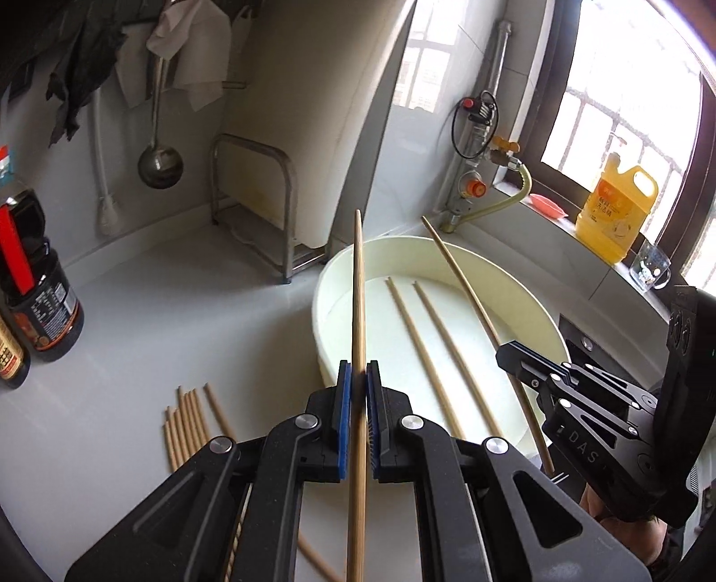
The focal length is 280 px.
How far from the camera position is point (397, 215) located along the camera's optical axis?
0.42 metres

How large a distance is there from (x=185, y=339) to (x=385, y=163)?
0.32m

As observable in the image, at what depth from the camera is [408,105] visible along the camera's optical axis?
273 millimetres

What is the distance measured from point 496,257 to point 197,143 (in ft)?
2.02

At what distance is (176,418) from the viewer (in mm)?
194

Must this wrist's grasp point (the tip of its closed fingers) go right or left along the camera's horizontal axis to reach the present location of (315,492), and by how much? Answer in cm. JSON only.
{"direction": "left", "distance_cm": 3.5}

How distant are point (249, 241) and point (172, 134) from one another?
0.707 ft

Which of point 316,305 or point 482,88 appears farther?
point 482,88

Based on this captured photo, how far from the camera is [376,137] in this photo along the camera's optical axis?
0.922ft

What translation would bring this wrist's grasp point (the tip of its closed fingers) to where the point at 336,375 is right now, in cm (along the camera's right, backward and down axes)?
(-1.5, -5.3, 1.8)

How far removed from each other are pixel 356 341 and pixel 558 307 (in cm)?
53.5

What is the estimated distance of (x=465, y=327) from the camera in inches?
12.86

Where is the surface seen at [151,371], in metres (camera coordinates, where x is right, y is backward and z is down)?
(-0.216, -0.220, 0.076)

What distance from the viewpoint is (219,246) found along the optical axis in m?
0.39

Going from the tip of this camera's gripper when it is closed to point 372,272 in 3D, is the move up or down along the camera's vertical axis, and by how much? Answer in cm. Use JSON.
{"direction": "up", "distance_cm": 6.9}

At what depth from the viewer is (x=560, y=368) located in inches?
5.56

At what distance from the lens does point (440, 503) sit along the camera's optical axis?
4.7 cm

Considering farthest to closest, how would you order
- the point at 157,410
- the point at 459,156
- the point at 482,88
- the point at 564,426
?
the point at 459,156 → the point at 482,88 → the point at 157,410 → the point at 564,426

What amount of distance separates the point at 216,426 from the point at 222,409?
0.02 metres

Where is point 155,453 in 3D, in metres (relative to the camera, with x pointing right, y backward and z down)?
(-0.180, -0.165, 0.137)

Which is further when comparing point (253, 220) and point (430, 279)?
point (253, 220)

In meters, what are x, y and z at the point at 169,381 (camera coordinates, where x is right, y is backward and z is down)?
(-0.190, -0.220, 0.083)

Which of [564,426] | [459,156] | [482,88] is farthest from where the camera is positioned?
[459,156]

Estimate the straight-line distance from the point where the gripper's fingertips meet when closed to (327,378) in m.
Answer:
0.07

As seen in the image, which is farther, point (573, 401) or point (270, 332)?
point (270, 332)

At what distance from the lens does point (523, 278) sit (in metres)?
0.51

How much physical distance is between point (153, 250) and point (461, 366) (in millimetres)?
476
